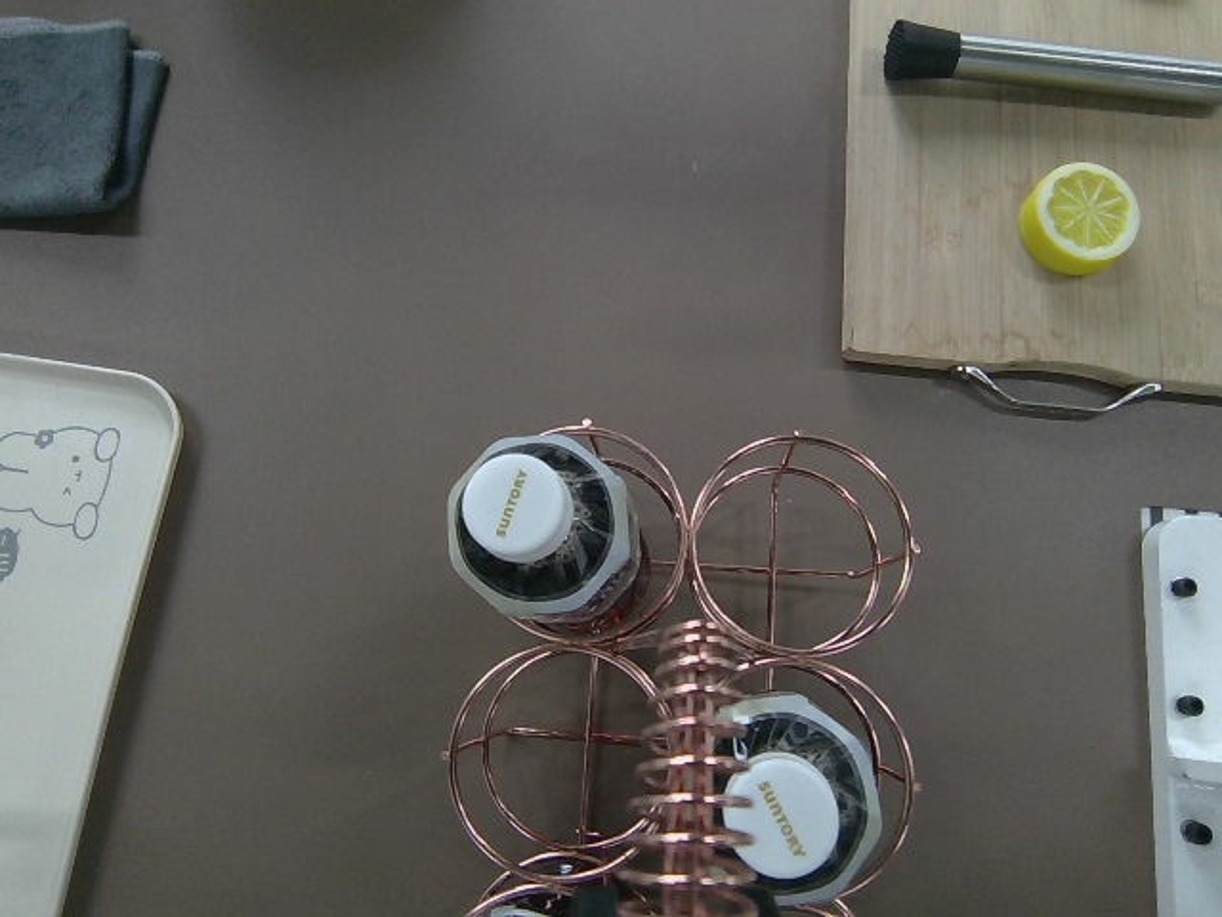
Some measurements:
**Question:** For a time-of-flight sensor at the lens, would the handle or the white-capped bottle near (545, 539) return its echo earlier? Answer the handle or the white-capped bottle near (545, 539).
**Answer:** the white-capped bottle

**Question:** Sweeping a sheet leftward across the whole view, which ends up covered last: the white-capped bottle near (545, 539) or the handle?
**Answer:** the white-capped bottle

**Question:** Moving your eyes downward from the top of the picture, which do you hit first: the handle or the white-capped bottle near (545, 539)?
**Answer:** the handle

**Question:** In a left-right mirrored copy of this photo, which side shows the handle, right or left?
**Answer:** left

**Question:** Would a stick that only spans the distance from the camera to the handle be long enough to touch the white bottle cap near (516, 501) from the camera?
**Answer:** yes

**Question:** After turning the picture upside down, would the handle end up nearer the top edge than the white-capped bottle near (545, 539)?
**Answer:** no

